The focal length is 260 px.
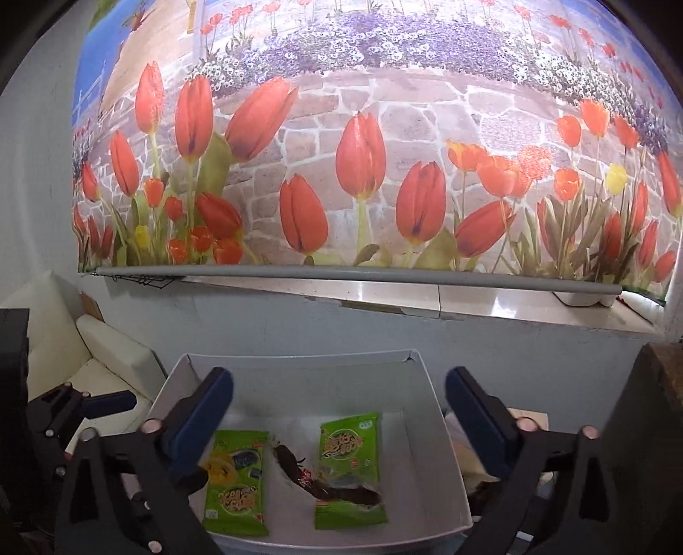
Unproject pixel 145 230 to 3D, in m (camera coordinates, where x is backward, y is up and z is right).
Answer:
(-0.380, 0.120, -0.353)

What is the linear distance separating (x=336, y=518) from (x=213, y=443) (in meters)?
0.187

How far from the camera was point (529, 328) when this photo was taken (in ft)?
0.988

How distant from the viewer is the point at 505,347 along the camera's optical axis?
325 millimetres

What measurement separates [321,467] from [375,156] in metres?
0.356

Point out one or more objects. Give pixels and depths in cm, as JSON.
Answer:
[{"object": "box", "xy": [299, 372], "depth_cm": 29.4}, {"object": "dark snack", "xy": [341, 494], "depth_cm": 22.3}]

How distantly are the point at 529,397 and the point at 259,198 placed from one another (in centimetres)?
53.3

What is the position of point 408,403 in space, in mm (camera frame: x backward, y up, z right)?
(-305, -138, 92)

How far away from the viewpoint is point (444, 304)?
352 mm

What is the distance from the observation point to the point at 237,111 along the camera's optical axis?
0.256 meters

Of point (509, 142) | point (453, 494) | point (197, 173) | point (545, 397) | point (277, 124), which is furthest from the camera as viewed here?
point (545, 397)

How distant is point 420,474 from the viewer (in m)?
0.232

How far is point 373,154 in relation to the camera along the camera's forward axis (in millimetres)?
259

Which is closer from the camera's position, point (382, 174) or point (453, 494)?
point (453, 494)

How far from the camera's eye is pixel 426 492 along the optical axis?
202mm

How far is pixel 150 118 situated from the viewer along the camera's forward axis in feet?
0.880

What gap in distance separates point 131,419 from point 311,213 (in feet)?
2.720

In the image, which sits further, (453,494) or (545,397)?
(545,397)
